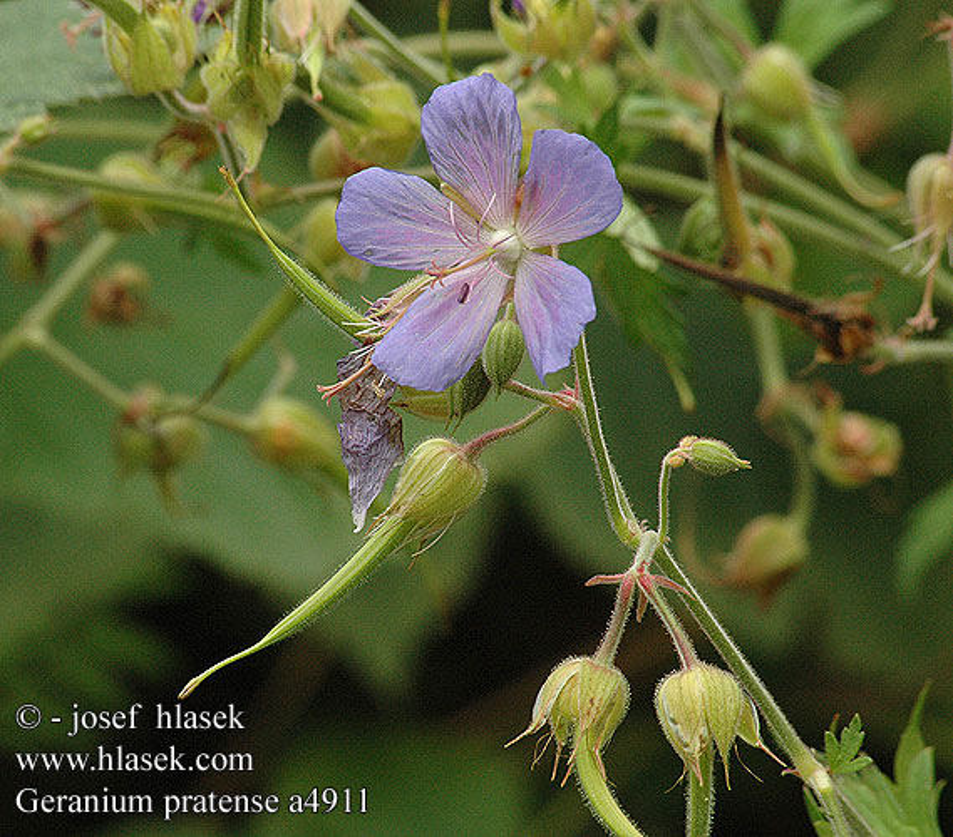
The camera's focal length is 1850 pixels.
the purple flower at [481, 235] width (real): 0.034 m.
camera range to the green stem at [746, 675]: 0.245 m.
the flower petal at [476, 143] grasp width: 0.012 m.
the green stem at [746, 675] grip opening: 0.002 m.
the seed pod at [436, 486] real width: 0.010 m.
the purple flower at [481, 235] depth from viewpoint: 0.253 m.
